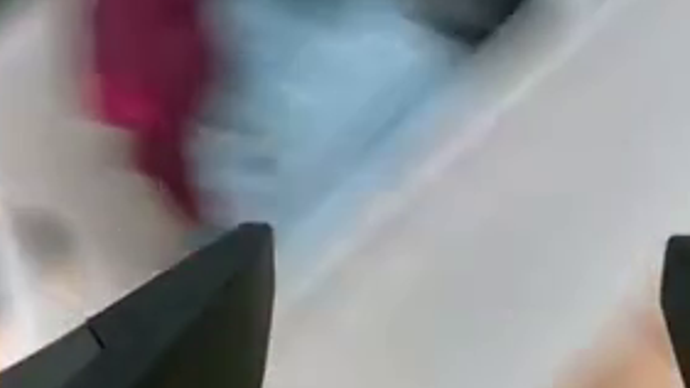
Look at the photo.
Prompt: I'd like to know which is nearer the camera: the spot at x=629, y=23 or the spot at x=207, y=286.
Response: The spot at x=207, y=286

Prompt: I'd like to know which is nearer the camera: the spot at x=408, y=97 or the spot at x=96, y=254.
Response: The spot at x=408, y=97

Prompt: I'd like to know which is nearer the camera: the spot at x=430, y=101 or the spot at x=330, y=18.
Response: The spot at x=430, y=101

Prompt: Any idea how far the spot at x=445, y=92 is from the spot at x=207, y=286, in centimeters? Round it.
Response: 22cm

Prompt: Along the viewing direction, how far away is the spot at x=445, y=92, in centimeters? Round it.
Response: 29cm

